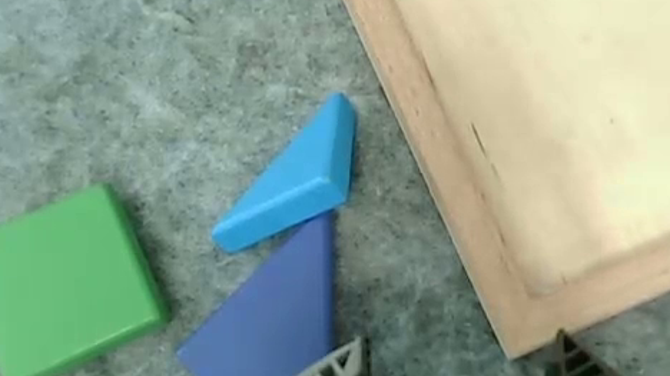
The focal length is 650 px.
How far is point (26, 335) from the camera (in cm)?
14.3
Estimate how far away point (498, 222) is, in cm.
17.1
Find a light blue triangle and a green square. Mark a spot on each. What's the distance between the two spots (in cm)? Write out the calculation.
Light blue triangle: at (291, 183), depth ≈ 15.2 cm
Green square: at (68, 285), depth ≈ 14.5 cm
Offset in the image plane ≈ 5.3 cm
Depth offset = 15.2 - 14.5 = 0.7 cm
Straight-line distance = √(offset in the image plane² + depth offset²) = √(5.3² + 0.7²) = 5.3 cm
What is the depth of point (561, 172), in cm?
17.6
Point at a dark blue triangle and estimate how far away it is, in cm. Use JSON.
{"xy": [269, 320], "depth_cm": 14.9}
